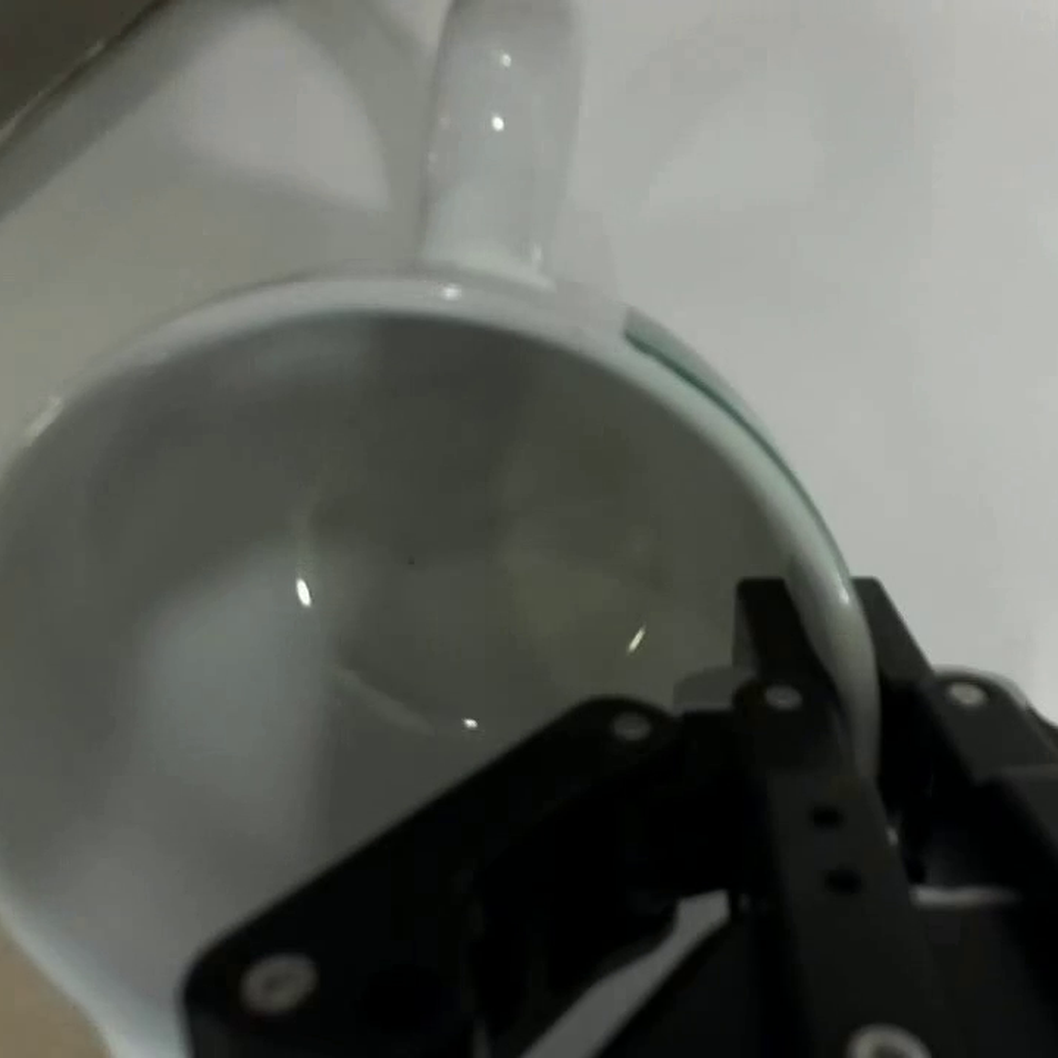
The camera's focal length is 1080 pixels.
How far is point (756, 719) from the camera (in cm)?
12.3
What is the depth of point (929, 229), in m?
0.203
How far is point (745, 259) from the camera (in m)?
0.204
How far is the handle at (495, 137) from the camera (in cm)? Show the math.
Real size: about 2.5 cm
Edges: (432, 131), (571, 145)
Size in the image = sqrt((571 - 432)^2 + (145 - 131)^2) = 140 px
Depth = focal length * real size / size in the image = 1080 * 2.5 / 140 = 19.3 cm
